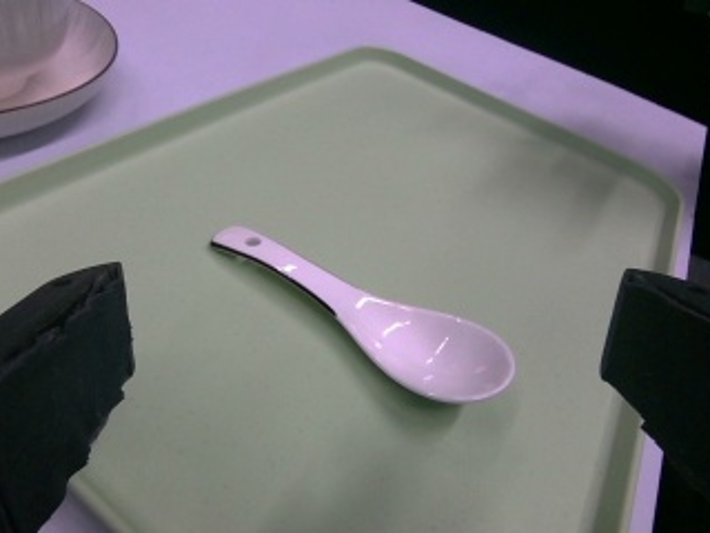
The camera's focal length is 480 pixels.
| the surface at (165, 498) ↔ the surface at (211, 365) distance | 5 cm |
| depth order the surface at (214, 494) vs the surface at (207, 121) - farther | The surface at (207, 121) |
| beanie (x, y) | Not in this picture |
